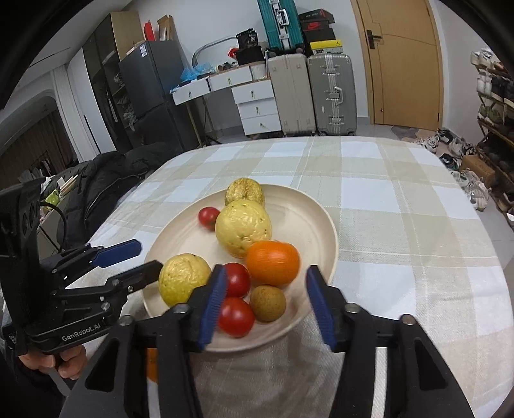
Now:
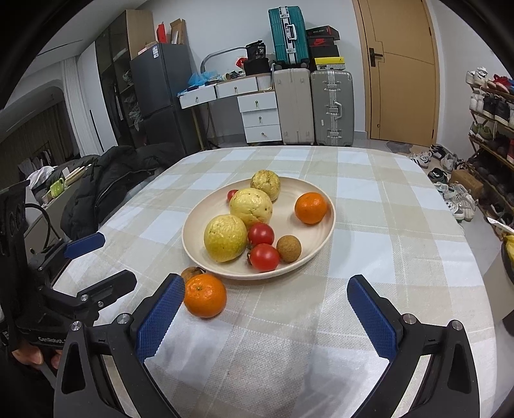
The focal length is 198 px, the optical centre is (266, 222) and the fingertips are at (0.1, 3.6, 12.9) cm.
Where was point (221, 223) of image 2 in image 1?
[172, 272]
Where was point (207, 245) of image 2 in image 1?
[163, 298]
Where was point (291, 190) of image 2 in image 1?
[279, 202]
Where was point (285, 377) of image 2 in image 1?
out of view
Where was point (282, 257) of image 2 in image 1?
[258, 315]
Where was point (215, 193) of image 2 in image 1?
[188, 210]
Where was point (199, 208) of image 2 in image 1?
[166, 233]
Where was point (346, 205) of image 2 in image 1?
[353, 220]
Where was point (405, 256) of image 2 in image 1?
[431, 299]
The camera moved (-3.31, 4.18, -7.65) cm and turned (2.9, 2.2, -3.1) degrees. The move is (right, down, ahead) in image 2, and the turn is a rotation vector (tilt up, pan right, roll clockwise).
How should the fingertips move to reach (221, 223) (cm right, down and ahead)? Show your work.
Same point in image 1: (172, 272)
Lens distortion: too large to triangulate
Depth: about 21.6 cm
Right of the camera = (x - centre x) * depth / focal length = (221 - 266) * 21.6 / 198 = -4.9 cm
Down from the camera = (y - centre y) * depth / focal length = (223 - 222) * 21.6 / 198 = 0.1 cm
Offset = (right, down, depth) - fingertips = (-4.9, 0.1, 21.6) - (0.1, 3.6, 12.9) = (-5.0, -3.5, 8.7) cm
If I closed now, would that point be between the fingertips? no
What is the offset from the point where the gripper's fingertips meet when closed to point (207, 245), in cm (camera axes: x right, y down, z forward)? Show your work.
Same point in image 1: (163, 298)
Lens distortion: too large to triangulate
Depth: about 21.6 cm
Right of the camera: about -6.6 cm
Down from the camera: about 2.6 cm
Offset = (right, down, depth) - fingertips = (-6.6, 2.6, 21.6) - (0.1, 3.6, 12.9) = (-6.7, -1.0, 8.7) cm
If I closed now, would that point be between the fingertips? no
